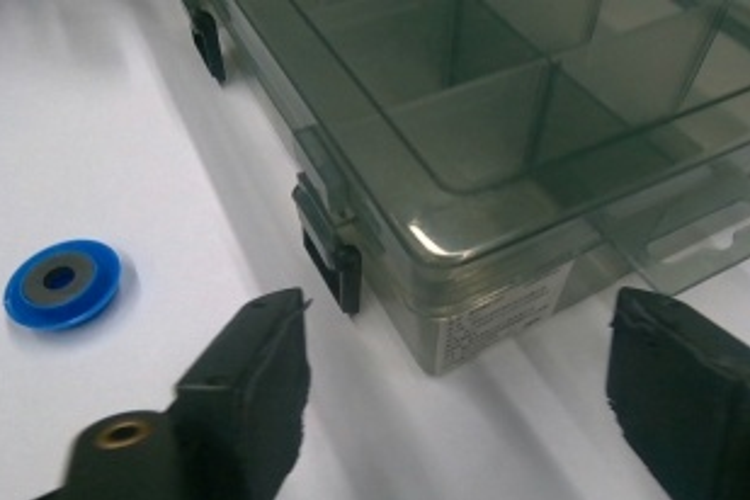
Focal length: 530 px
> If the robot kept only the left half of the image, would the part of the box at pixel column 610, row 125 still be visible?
no
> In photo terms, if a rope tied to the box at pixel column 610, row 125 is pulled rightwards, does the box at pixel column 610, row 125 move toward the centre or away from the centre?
away from the centre
